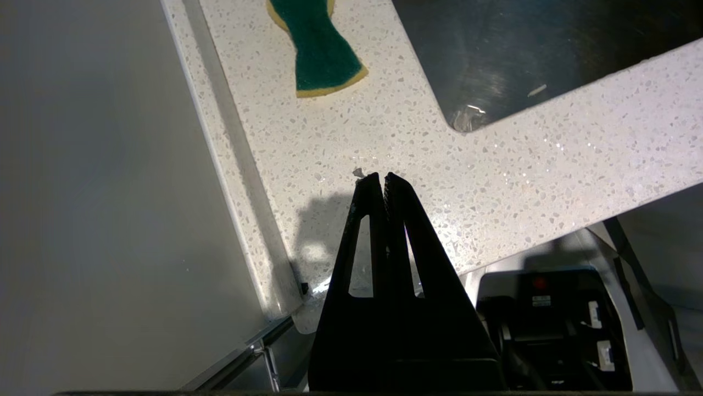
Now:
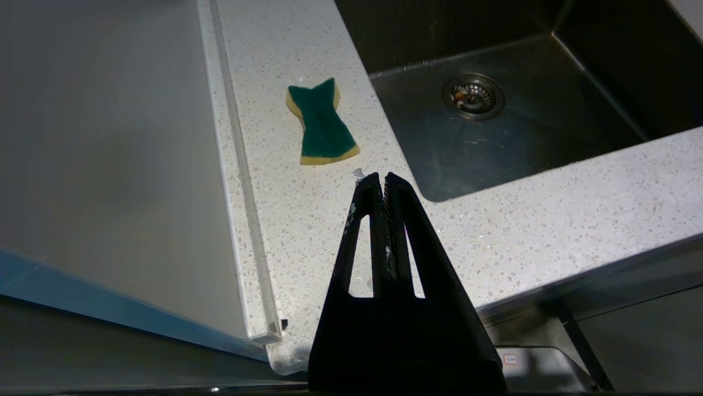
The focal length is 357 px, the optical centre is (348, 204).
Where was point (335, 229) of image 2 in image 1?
[347, 177]
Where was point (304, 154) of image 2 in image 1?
[300, 87]
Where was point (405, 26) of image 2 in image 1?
out of view
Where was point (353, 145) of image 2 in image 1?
[359, 68]
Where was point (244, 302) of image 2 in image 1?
[257, 284]
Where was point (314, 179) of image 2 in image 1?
[316, 116]
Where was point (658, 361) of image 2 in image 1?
[688, 233]
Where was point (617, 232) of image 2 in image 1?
[693, 152]
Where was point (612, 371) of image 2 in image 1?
[637, 242]
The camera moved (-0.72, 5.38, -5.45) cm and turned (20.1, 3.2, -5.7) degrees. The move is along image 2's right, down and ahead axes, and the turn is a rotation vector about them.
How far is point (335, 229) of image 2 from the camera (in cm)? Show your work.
Same point in image 1: (347, 177)
Lens distortion: small
Without the rotation = (347, 177) rotated by (-20.1, -3.2, 5.7) degrees = (323, 304)
Shift in y = 304 - 229 = 75 px
Pixels from centre = 304 - 204 = 100 px
Depth = (focal length * move down - pixels from centre * move ahead) / shift = (357 * 5.38 - 100 * (-5.45)) / 75 = (1920.66 - (-545)) / 75 = 2465.66 / 75 = 32.9 cm
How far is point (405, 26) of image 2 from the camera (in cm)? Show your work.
Same point in image 1: out of view, so can't triangulate
Depth by eye ~ 63.7 cm
